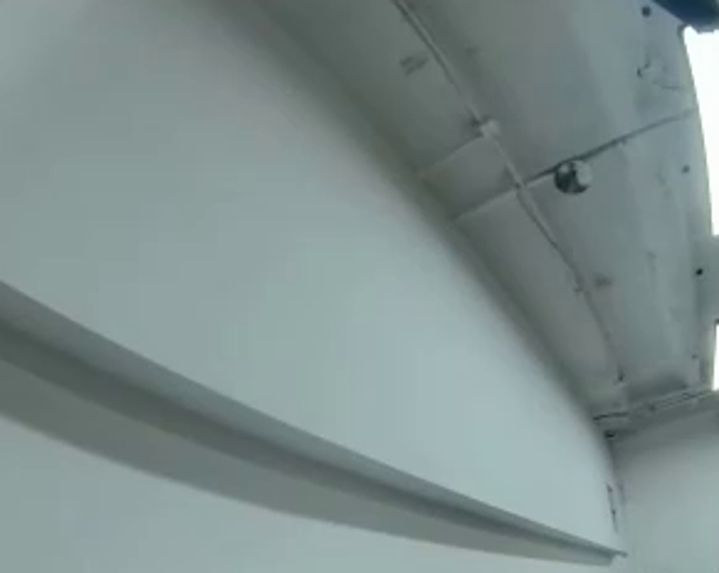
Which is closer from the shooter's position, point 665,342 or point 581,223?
point 581,223

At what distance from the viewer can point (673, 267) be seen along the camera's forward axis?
2410mm

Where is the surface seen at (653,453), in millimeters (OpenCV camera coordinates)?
(3741, 1968, 3465)

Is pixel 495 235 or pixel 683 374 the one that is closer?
pixel 495 235

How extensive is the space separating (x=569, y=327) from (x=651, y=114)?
1.734m

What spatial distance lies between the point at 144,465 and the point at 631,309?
3519 mm

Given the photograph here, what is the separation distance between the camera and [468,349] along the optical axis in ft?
5.543

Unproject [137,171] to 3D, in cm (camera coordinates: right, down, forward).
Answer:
(-49.1, -27.0, 83.1)

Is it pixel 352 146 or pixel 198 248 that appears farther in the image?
pixel 352 146

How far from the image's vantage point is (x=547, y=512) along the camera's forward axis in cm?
158.8

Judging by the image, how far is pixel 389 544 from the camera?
990mm

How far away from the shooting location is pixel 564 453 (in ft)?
7.301

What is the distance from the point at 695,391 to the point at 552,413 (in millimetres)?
2682

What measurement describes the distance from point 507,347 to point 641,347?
82.38 inches

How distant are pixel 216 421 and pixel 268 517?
26.4 centimetres

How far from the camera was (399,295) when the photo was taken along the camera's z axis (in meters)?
1.418

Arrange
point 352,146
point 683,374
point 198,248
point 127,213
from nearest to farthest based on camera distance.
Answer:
point 127,213, point 198,248, point 352,146, point 683,374

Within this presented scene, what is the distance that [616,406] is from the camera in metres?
3.485

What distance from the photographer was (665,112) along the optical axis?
1688mm

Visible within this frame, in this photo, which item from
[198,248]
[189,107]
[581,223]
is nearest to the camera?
[198,248]

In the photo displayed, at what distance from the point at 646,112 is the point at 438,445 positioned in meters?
2.136

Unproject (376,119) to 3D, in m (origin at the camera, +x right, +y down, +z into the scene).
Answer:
(0.065, -0.864, 1.978)

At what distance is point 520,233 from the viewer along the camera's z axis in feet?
7.509
